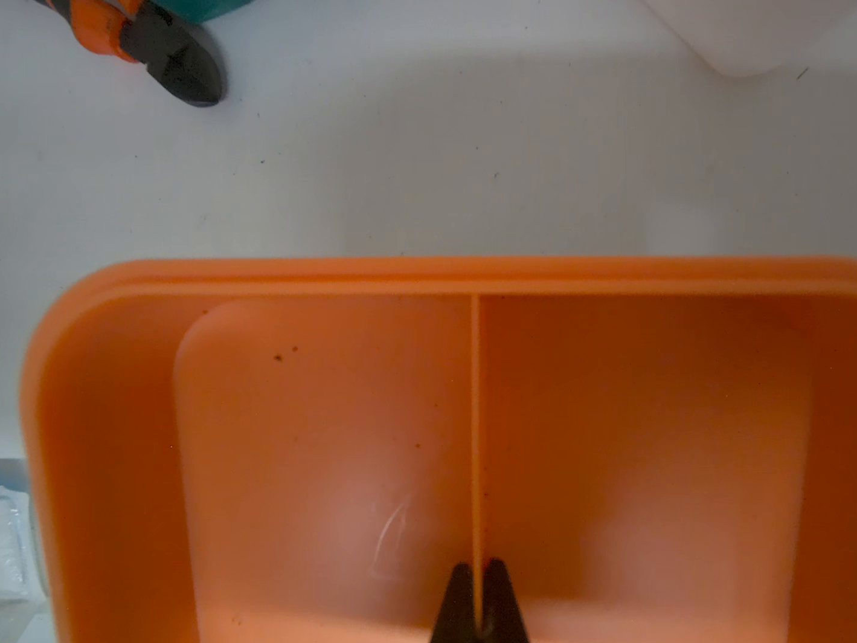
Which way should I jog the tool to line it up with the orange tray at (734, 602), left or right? right
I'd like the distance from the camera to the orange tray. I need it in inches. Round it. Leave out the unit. 5
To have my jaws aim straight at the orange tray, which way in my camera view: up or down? down
